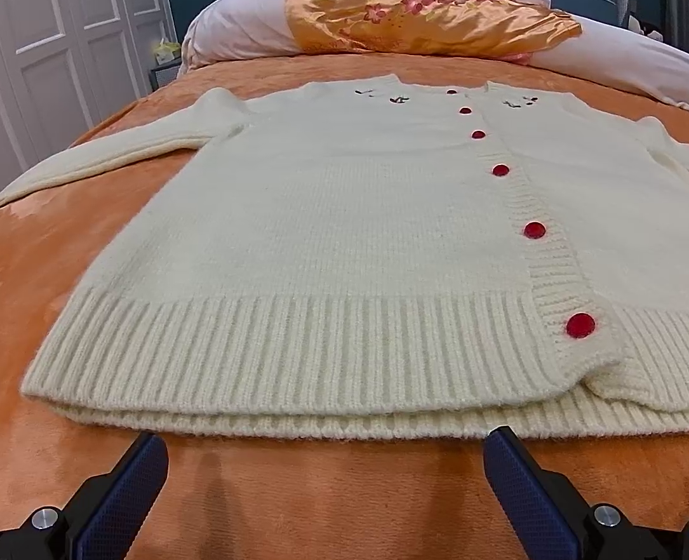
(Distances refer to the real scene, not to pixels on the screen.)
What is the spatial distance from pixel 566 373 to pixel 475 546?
0.066m

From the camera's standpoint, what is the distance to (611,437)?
116mm

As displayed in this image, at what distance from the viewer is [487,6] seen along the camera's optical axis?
0.743 m

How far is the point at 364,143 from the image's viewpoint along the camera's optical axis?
0.319 metres

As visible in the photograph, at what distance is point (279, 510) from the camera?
109mm

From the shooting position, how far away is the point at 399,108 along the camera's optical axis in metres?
0.405

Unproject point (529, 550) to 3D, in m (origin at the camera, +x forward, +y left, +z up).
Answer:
(0.069, -0.045, -0.062)

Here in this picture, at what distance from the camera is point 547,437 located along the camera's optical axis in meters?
0.120

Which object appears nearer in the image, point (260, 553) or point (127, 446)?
point (260, 553)

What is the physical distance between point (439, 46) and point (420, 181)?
802 mm

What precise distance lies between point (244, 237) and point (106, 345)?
95 mm

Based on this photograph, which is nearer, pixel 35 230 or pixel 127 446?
pixel 127 446

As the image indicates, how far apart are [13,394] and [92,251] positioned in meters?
0.124

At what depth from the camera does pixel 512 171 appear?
0.838 feet

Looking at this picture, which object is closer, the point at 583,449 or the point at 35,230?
the point at 583,449

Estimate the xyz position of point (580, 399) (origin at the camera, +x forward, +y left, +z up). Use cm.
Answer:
(12.1, -8.7, -4.1)

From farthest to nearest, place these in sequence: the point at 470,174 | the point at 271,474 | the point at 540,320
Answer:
1. the point at 470,174
2. the point at 540,320
3. the point at 271,474

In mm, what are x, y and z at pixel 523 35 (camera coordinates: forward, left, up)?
(738, -430, 599)

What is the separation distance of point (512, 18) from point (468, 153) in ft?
2.504

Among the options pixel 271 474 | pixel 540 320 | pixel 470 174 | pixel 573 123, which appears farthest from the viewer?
pixel 573 123

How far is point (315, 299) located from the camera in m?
0.166

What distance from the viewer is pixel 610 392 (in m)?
0.119

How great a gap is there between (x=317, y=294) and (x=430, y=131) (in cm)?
24.2
